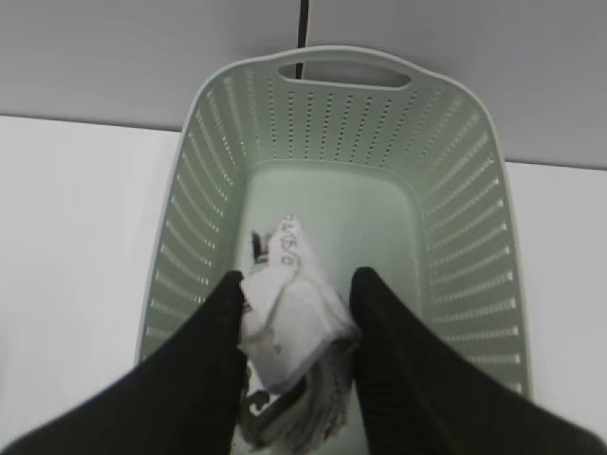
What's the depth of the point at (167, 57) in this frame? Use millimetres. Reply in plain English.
The point at (167, 57) sits about 239 millimeters away.
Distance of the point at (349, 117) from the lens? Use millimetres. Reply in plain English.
Approximately 262 millimeters.
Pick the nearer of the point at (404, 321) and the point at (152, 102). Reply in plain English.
The point at (404, 321) is nearer.
